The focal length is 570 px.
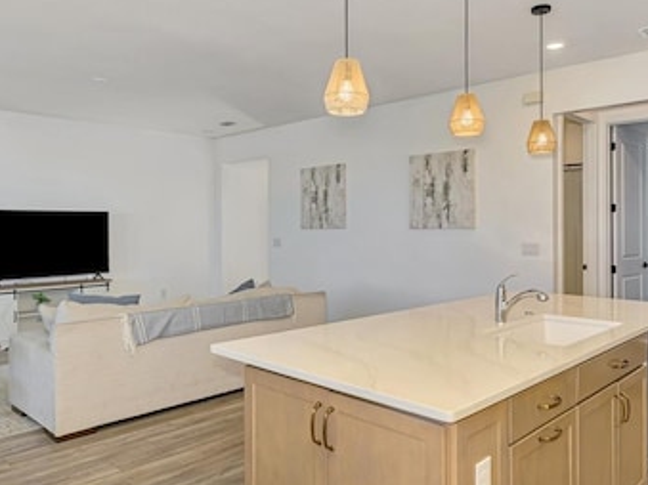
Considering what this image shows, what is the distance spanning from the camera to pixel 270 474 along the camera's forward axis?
2080 millimetres

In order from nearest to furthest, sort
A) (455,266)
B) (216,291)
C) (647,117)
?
(647,117) < (455,266) < (216,291)

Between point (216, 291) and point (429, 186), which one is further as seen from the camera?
point (216, 291)

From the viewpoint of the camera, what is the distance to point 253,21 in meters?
3.77

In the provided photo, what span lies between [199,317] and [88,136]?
13.7ft

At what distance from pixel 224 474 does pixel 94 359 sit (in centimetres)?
124

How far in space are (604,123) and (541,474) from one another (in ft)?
13.1

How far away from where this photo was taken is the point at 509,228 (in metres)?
5.15

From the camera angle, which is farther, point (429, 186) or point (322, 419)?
point (429, 186)

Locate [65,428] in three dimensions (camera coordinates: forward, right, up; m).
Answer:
(3.72, -1.64, -1.19)

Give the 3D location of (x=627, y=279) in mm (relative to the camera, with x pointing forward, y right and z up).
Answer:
(5191, 2845, -349)

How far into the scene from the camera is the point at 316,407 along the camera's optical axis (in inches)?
73.7

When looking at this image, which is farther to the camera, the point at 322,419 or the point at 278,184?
the point at 278,184

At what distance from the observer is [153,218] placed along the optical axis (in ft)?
26.0

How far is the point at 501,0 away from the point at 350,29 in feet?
3.33

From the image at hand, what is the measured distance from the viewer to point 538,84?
4924 mm

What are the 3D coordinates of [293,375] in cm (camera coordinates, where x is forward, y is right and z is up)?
(188, -10, -44)

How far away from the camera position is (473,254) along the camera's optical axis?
545 centimetres

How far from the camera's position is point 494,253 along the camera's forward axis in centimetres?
527

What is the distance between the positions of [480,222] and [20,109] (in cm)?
522

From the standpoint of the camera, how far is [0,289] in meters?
6.34

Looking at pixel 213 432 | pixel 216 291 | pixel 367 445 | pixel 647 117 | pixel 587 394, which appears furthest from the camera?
pixel 216 291

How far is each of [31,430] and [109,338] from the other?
0.84 meters
